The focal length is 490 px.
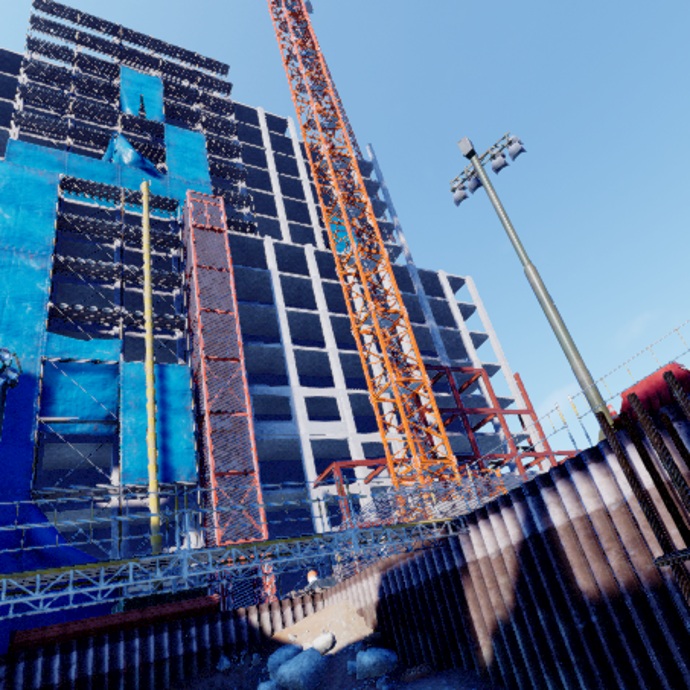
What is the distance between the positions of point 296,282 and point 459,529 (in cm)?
3456

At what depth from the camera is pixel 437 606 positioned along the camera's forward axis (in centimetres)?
1422

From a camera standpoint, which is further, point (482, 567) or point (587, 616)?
point (482, 567)

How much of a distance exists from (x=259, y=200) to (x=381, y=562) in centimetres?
4798

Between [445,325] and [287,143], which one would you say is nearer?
[445,325]

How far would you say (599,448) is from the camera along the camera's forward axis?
10149 mm

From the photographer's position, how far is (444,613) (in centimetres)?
1403

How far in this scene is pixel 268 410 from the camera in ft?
129

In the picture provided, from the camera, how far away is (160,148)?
166ft

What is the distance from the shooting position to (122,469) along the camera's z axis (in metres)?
27.2

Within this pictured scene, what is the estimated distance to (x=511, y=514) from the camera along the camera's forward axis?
12.1 m

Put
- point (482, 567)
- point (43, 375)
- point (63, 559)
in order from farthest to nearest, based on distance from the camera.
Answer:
1. point (43, 375)
2. point (63, 559)
3. point (482, 567)

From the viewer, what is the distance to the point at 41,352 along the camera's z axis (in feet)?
96.5

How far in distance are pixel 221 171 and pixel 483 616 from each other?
51.3 metres

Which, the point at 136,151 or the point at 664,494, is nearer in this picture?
the point at 664,494

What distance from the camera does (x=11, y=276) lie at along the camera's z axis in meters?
31.5

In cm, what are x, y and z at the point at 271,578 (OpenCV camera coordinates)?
(-390, 1270, 2571)

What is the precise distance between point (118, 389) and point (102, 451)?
13.3 ft

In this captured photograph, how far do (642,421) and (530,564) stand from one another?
11.6m

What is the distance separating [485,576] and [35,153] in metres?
47.8

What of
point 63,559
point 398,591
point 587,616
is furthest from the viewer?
point 63,559

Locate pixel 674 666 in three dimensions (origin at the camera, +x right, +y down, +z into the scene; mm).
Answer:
(6195, 6047, 8275)

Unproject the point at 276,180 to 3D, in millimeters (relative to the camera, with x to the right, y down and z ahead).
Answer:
(-7605, -18551, 58473)
